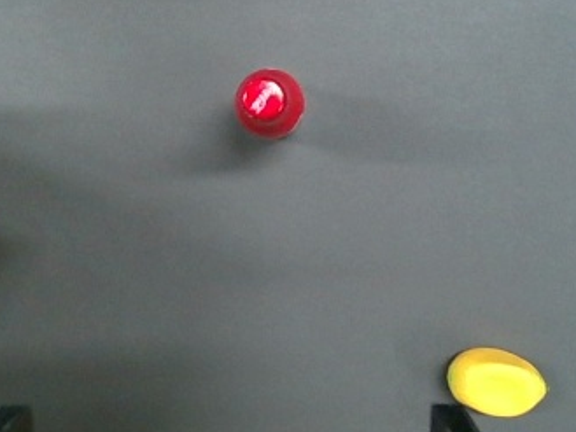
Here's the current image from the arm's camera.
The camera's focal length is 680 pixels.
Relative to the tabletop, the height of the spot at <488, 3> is 0 cm.
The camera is 62 cm above the tabletop.
